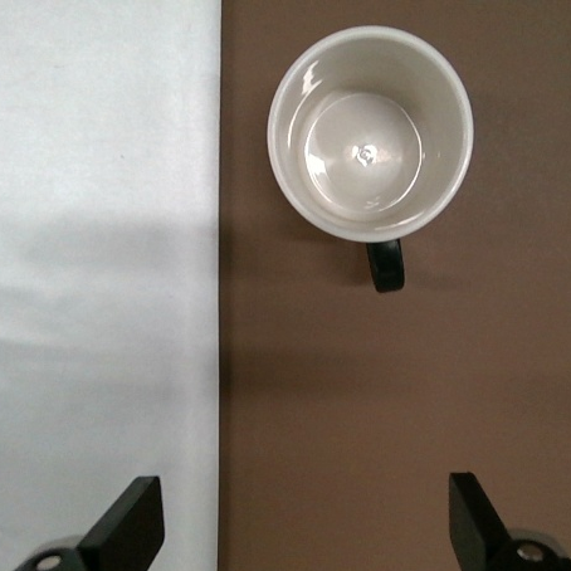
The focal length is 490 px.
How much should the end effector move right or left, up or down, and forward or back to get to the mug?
The move that takes the tool tip to the mug, in its own frame, is 3.2 centimetres to the right, 14.7 centimetres up and 15.3 centimetres forward.
